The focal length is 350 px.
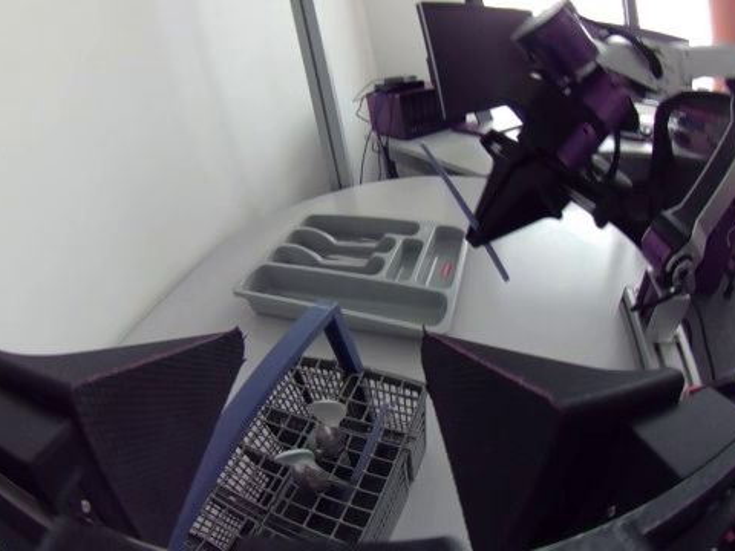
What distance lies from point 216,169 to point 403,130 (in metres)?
0.786

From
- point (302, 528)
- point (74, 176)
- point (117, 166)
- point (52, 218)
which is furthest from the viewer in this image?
point (117, 166)

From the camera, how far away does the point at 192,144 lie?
73.5cm

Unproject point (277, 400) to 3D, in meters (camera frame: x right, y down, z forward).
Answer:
(-0.080, 0.115, 0.296)

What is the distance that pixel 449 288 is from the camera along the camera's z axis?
0.515 metres

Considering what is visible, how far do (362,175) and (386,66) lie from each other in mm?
1027

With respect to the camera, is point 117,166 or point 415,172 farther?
point 415,172

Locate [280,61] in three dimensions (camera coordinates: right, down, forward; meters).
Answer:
(-0.297, -0.744, 1.021)

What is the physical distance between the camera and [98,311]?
536mm

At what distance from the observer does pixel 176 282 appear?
738 millimetres

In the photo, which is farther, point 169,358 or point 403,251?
point 403,251

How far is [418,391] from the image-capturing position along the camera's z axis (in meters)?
0.289

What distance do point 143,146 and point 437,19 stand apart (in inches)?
40.96

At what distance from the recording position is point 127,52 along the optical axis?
1.616 ft

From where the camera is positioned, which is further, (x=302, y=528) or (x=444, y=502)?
(x=444, y=502)

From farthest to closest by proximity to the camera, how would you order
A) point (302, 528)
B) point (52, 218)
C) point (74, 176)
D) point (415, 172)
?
point (415, 172) → point (74, 176) → point (52, 218) → point (302, 528)

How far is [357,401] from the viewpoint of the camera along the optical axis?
0.923 ft

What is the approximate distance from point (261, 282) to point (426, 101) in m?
1.086

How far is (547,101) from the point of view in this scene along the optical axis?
21.0 centimetres

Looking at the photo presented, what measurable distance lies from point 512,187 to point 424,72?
79.90 inches

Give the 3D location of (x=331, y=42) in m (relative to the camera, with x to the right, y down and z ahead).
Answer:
(-0.159, -1.105, 1.375)

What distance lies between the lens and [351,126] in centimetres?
149.4

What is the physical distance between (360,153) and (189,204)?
94.7cm
